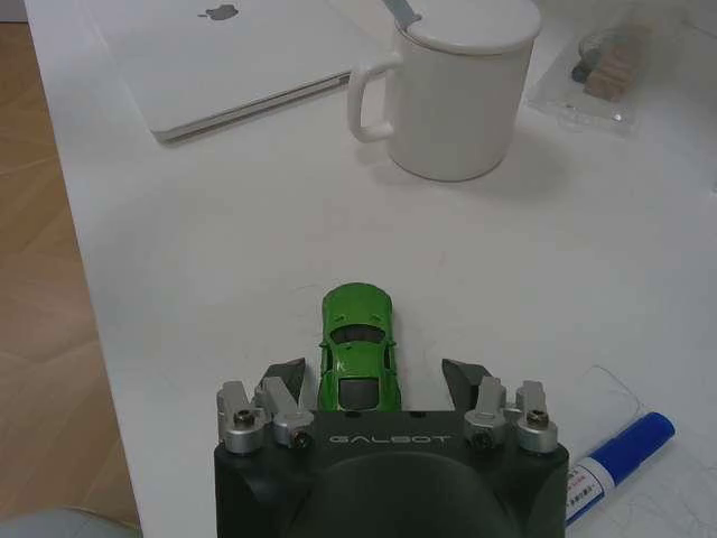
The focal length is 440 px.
**Question:** camera to the laptop @ <235, 50> distance pls
**Answer:** approximately 394 mm

**Question:** Report the depth difference of the white mug @ <458, 87> with respect to the green toy car @ <359, 348>.
**Answer:** approximately 43 mm

**Question:** the tabletop @ <201, 235> further than 100 mm from cam
**Answer:** yes

**Question:** Find which of the point at <108, 104> and the point at <103, 26> lies farther from the camera.
**Answer:** the point at <103, 26>

**Question:** How far are the laptop @ <235, 50> and the green toy car @ <359, 348> from each other?
**Answer:** approximately 319 mm

**Question:** Let me know the depth of the point at <607, 31>.
**Answer:** approximately 401 mm

**Question:** How far does the point at <261, 46> lie from the point of view of this shot?
**Answer:** approximately 398 mm

**Question:** Could you estimate how far the point at <203, 274> is from the camera?
**Answer:** approximately 267 mm

